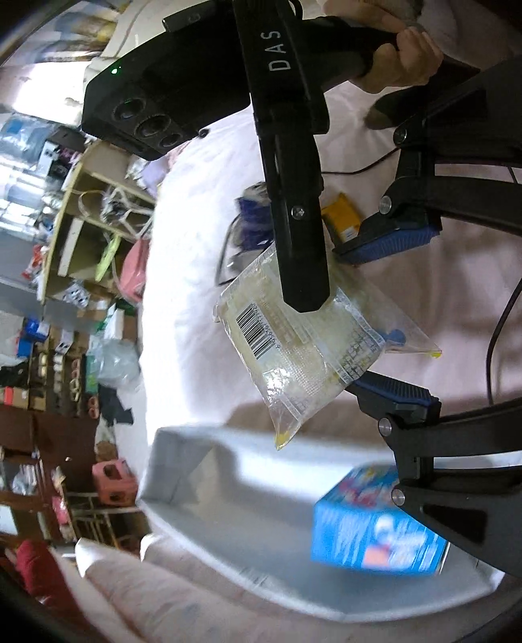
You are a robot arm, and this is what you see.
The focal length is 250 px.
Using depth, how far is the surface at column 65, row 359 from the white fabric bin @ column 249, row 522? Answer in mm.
about 3239 millimeters
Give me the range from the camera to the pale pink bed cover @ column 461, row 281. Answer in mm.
about 192 millimeters
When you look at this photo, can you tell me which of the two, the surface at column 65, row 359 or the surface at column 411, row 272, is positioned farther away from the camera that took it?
the surface at column 65, row 359
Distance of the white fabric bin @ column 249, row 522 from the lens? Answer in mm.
about 235 millimeters
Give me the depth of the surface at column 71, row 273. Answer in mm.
about 1417 millimeters
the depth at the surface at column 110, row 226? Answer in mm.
about 1183 millimeters
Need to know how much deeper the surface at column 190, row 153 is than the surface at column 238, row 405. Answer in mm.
about 458 millimeters
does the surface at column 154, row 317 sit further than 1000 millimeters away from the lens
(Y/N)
N
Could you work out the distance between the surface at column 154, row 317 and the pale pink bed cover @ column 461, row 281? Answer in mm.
about 589 millimeters
